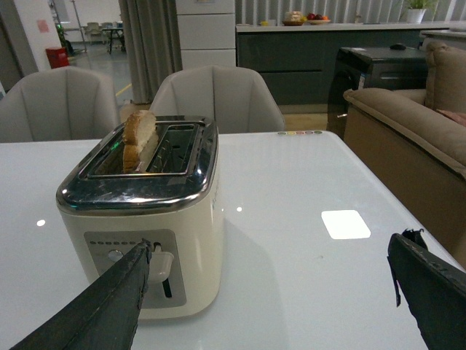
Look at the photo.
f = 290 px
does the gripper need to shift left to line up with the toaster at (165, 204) Yes
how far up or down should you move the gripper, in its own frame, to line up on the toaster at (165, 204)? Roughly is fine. In gripper coordinates, the vertical correction needed to align with the toaster at (165, 204) is 3 inches down.
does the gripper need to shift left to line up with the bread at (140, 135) Yes
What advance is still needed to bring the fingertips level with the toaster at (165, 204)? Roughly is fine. The forward distance from the fingertips along the tool axis to the toaster at (165, 204) is 5 inches.
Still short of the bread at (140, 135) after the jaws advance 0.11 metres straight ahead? Yes
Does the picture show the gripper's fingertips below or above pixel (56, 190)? The gripper's fingertips appear below pixel (56, 190) in the picture.
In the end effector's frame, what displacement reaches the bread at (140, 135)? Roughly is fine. The hand-frame displacement from the fingertips to the bread at (140, 135) is 5 inches left, 2 inches down and 9 inches forward.
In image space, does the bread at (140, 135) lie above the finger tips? Yes.
